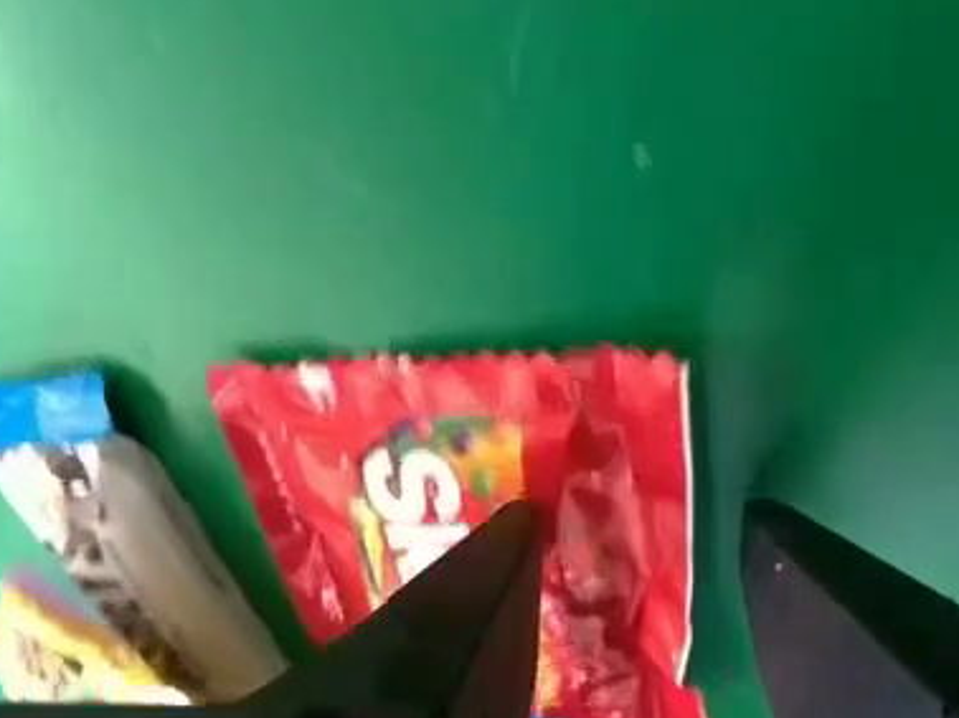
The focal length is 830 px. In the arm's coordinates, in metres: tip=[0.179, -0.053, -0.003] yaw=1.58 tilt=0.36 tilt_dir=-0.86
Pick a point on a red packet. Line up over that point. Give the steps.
Red packet: pixel (435, 493)
Spot straight below the gripper: (652, 542)
Offset right in the image ≈ -0.029 m
Offset up in the image ≈ 0.005 m
Image right, in the arm's axes = (cos(yaw), sin(yaw)) = (cos(1.58), sin(1.58)) = (-0.009, 1.000)
Image up, in the arm's axes = (-sin(yaw), cos(yaw)) = (-1.000, -0.009)
Move = offset right · image right + offset up · image up = -0.029 · (-0.009, 1.000) + 0.005 · (-1.000, -0.009) = (-0.005, -0.029) m
Goal = tip + move = (0.179, -0.053) + (-0.005, -0.029) = (0.174, -0.082) m
Length of the move = √((-0.005)² + (-0.029)²) = 0.029 m
Lined up before moving (within 0.02 m)? 0.029 ≥ 0.02, so no
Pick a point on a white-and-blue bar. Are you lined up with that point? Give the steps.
White-and-blue bar: pixel (115, 531)
Spot straight below the gripper: (652, 542)
Offset right in the image ≈ -0.089 m
Offset up in the image ≈ -0.016 m
Image right, in the arm's axes = (cos(yaw), sin(yaw)) = (cos(1.58), sin(1.58)) = (-0.009, 1.000)
Image up, in the arm's axes = (-sin(yaw), cos(yaw)) = (-1.000, -0.009)
Move = offset right · image right + offset up · image up = -0.089 · (-0.009, 1.000) + (-0.016) · (-1.000, -0.009) = (0.017, -0.089) m
Goal = tip + move = (0.179, -0.053) + (0.017, -0.089) = (0.196, -0.142) m
Length of the move = √(0.017² + (-0.089)²) = 0.091 m
Lined up (within 0.02 m)? 0.091 ≥ 0.02, so no
